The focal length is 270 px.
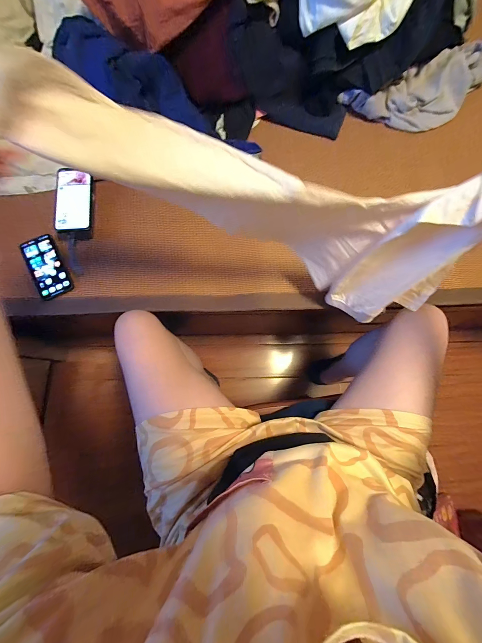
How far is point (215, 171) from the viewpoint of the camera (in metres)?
0.316

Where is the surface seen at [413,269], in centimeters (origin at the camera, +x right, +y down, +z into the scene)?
(29.9, -9.0, 46.2)

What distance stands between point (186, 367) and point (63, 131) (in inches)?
15.27

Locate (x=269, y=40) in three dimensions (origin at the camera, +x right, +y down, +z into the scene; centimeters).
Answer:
(6.5, -64.2, 61.3)

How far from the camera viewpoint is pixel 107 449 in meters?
1.150

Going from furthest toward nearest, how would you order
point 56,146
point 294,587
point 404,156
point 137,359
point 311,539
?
point 404,156 > point 137,359 > point 56,146 > point 311,539 > point 294,587

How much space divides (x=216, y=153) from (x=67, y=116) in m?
0.155

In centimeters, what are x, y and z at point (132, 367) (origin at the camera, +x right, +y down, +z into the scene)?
(-20.5, 8.7, 50.7)

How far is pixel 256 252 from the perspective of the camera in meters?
0.642

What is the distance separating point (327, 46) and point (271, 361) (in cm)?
93.2

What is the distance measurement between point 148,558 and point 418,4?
3.375ft

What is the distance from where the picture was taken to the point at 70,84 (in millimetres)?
267

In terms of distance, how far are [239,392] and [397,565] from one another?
882mm

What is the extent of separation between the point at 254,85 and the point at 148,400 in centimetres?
78.5

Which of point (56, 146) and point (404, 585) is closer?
point (404, 585)

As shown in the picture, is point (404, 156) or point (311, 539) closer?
point (311, 539)

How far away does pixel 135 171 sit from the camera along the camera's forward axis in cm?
30.1

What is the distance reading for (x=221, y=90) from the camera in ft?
2.180

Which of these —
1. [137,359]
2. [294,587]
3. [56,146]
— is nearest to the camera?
[294,587]

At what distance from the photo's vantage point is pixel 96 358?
1.158 m

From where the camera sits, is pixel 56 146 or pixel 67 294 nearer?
pixel 56 146

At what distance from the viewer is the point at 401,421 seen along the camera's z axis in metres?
0.439

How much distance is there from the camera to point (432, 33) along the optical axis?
61.8 cm
